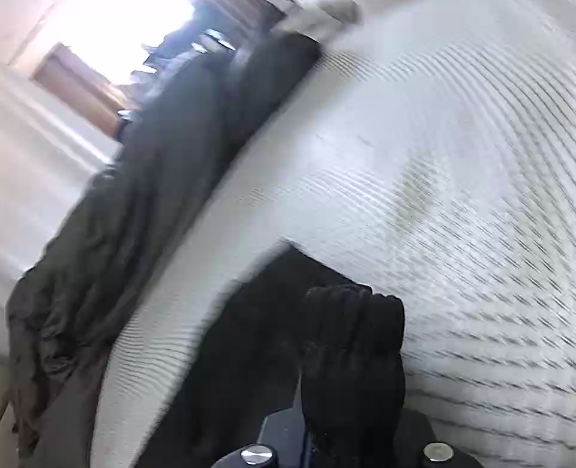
What's the as-the-crow-flies distance from the spot at pixel (233, 466) to the spot at pixel (72, 225)?
Options: 46 inches | 29 inches
46 inches
Compute the depth of the spot at pixel (279, 440) in camera coordinates. Round it.
3 inches.
Given 20 inches, is the spot at pixel (167, 213) nearer the camera than that?
Options: No | Yes
No
Is the spot at pixel (386, 413) nearer the camera than the spot at pixel (72, 225), or is it the reverse?
Options: the spot at pixel (72, 225) | the spot at pixel (386, 413)
the spot at pixel (386, 413)
